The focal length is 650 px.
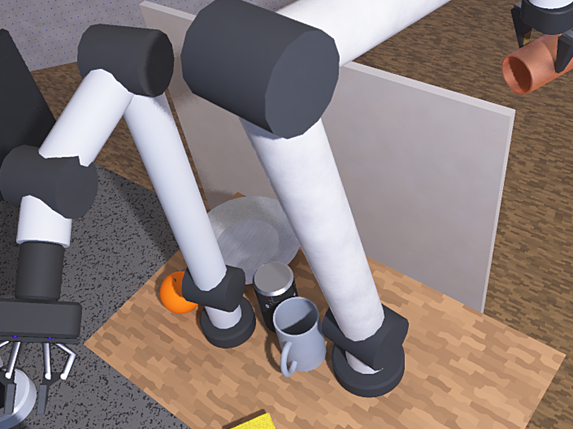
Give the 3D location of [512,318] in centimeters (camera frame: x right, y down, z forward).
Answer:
(70.8, 32.5, 203.2)

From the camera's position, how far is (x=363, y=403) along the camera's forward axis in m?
0.984

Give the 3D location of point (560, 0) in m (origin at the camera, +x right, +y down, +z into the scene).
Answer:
(0.370, -0.289, 0.881)

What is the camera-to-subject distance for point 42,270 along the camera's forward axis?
0.667 metres

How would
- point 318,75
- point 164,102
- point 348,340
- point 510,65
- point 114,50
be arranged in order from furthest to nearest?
point 510,65, point 348,340, point 164,102, point 114,50, point 318,75

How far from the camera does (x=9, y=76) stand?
131.3cm

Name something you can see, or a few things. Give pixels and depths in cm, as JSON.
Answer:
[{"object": "plate", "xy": [253, 233], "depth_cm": 123.5}, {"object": "can", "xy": [273, 288], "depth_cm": 99.8}, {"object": "mug", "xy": [536, 63], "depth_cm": 95.7}]

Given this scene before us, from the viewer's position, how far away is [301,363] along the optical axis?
3.326ft

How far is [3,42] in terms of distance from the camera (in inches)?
50.23

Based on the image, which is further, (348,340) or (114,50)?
(348,340)

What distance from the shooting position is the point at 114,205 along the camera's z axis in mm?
1347

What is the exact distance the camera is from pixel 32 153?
0.691 m

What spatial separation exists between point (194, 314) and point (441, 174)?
0.569m

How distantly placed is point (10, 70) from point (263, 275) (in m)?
0.718

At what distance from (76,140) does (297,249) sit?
56.4 cm

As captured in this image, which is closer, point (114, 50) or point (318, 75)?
point (318, 75)

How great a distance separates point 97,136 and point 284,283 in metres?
0.416

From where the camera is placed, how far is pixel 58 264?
681 millimetres
